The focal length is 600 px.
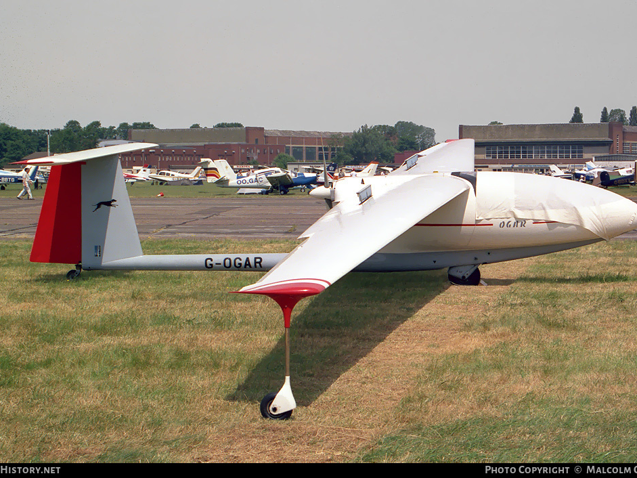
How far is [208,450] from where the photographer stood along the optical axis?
6.16m

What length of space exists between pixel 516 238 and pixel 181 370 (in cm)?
787

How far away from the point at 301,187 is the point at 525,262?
150 ft

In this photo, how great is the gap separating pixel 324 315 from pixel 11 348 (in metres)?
5.42

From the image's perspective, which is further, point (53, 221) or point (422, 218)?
point (53, 221)

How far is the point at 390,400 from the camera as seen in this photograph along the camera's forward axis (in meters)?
7.38

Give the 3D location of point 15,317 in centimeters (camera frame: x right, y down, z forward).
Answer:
(-579, 151, 1154)

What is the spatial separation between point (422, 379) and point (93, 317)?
6.65 meters

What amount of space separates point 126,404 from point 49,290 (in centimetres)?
753

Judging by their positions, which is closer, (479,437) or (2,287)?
(479,437)

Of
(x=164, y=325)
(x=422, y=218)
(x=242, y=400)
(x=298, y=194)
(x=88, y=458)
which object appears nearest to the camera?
(x=88, y=458)

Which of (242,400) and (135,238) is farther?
(135,238)

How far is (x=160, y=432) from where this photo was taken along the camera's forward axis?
21.6 feet

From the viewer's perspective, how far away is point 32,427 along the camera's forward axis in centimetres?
674

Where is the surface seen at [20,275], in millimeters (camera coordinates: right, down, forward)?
(-7751, 943, 15721)

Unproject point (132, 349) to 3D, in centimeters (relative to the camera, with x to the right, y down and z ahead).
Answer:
(-294, 174, 953)

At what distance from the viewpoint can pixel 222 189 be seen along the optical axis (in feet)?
230

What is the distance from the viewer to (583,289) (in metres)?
13.2

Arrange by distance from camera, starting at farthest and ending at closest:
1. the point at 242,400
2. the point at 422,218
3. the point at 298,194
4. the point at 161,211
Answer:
the point at 298,194, the point at 161,211, the point at 422,218, the point at 242,400

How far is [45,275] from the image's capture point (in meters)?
15.5

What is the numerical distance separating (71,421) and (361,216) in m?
4.74

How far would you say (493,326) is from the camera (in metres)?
10.5

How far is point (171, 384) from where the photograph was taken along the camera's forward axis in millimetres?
8013
